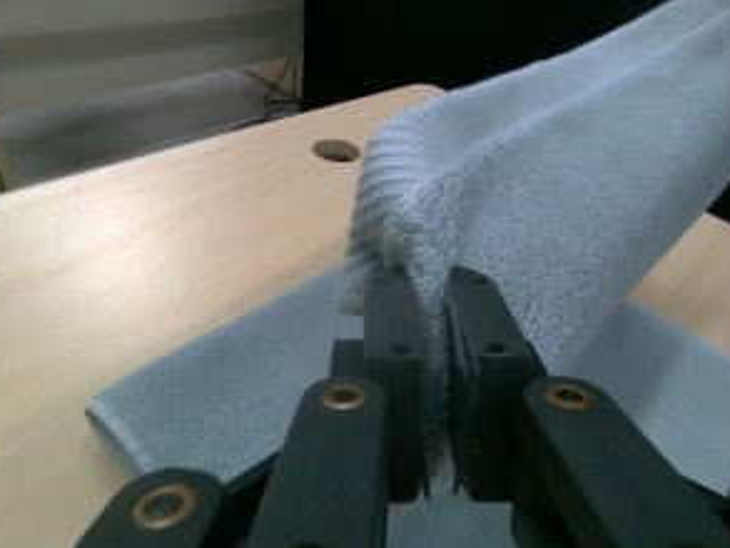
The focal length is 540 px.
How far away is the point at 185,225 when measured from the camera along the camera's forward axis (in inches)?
16.58

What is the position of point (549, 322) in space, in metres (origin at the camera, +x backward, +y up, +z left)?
(-0.142, -0.013, -0.049)

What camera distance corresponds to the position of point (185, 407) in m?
0.296

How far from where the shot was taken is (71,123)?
1760 millimetres

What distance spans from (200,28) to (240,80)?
0.627 meters

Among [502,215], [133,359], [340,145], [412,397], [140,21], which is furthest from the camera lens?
[140,21]

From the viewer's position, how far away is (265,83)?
2.224 m

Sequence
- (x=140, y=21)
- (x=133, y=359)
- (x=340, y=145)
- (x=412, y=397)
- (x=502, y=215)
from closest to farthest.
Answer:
1. (x=412, y=397)
2. (x=502, y=215)
3. (x=133, y=359)
4. (x=340, y=145)
5. (x=140, y=21)

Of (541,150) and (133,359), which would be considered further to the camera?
(133,359)

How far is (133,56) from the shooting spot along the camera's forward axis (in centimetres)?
149.3

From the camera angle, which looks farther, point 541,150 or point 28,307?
point 28,307

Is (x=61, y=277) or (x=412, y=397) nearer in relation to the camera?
(x=412, y=397)

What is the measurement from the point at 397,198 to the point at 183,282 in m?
0.282

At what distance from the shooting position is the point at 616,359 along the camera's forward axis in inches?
14.71

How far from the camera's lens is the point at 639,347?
38.5 centimetres

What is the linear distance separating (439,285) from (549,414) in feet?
0.166

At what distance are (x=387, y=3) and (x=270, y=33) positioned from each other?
24.20 inches

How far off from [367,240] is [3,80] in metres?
1.492

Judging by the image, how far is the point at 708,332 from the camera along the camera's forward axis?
410 mm

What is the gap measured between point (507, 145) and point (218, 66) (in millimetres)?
1751

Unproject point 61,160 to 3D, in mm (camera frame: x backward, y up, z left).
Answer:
(-1605, 335, 897)

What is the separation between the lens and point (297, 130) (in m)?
0.574

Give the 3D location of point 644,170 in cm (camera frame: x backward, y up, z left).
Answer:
(-18.1, 3.5, -9.5)
